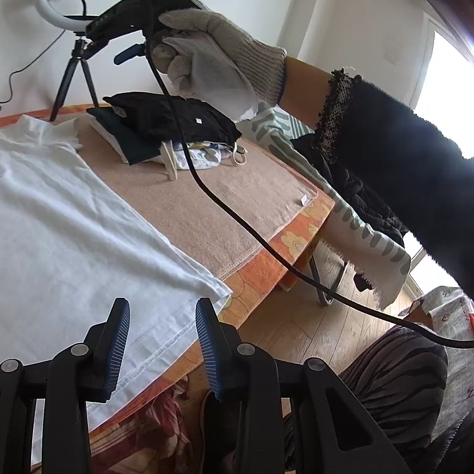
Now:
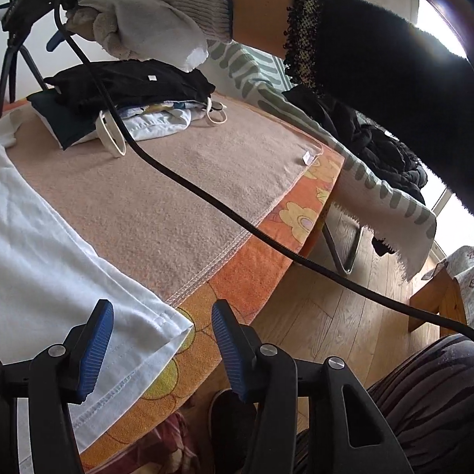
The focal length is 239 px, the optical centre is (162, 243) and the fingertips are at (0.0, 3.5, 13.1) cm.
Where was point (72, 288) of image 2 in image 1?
[159, 262]
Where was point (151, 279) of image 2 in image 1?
[205, 264]
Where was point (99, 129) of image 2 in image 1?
[164, 156]
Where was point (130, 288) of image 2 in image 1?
[195, 266]
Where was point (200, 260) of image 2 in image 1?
[233, 257]
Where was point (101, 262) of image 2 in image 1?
[176, 249]
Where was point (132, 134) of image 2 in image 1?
[180, 164]
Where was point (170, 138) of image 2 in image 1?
[206, 172]
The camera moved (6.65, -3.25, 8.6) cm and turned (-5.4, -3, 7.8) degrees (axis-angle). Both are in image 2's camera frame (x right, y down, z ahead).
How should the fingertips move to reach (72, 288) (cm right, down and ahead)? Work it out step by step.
Match in image 1: (159, 262)
Lens distortion: small
Corrected for the turn = (159, 262) rotated by (5.4, 3, -7.8) degrees = (173, 239)
Disparity in x = 173 - 72 = 101 px
Pixels from centre = 173 - 162 = 11 px
Depth = (focal length * move right - pixels from centre * move ahead) / disparity = (239 * 6.65 - 11 * 8.6) / 101 = (1589.35 - 94.6) / 101 = 1494.75 / 101 = 14.8 cm
Right of the camera ~ -6.0 cm
Down from the camera ~ 3.0 cm
Offset = (right, down, depth) - fingertips = (-6.0, 3.0, 14.8) - (0.0, 3.5, 13.1) = (-6.0, -0.5, 1.7) cm
Would closing now pinch that exact spot? no
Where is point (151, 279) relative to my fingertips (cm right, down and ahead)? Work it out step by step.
Match in image 1: (205, 264)
Lens distortion: small
Corrected for the turn = (205, 264) rotated by (5.4, 3, -7.8) degrees = (219, 235)
Disparity in x = 219 - 151 = 68 px
Pixels from centre = 219 - 162 = 57 px
Depth = (focal length * move right - pixels from centre * move ahead) / disparity = (239 * 6.65 - 57 * 8.6) / 68 = (1589.35 - 490.2) / 68 = 1099.15 / 68 = 16.2 cm
Right of the camera = (x - centre x) * depth / focal length = (151 - 162) * 16.2 / 239 = -0.7 cm
Down from the camera = (y - centre y) * depth / focal length = (279 - 243) * 16.2 / 239 = 2.4 cm
Offset = (right, down, depth) - fingertips = (-0.7, 2.4, 16.2) - (0.0, 3.5, 13.1) = (-0.7, -1.1, 3.1) cm
Would closing now pinch that exact spot? no
